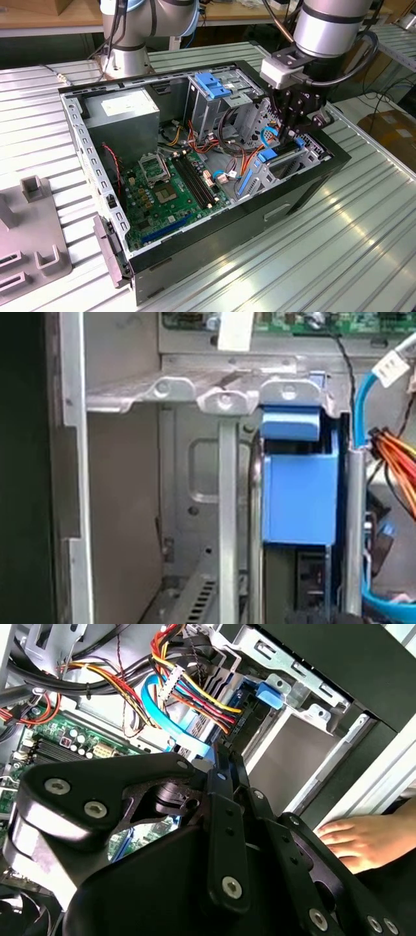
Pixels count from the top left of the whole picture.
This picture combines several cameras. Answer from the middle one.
When the surface at [415, 620] and the blue-framed grey metal disk seen at [300, 491] are compared by camera distance, the farther is the surface at [415, 620].
The surface at [102, 603] lies at roughly 24.7 cm from the camera.
The camera's distance to the surface at [130, 399] comes out to 17.7 cm.
From where the picture was taken, the surface at [14, 421] is about 16.6 cm away.
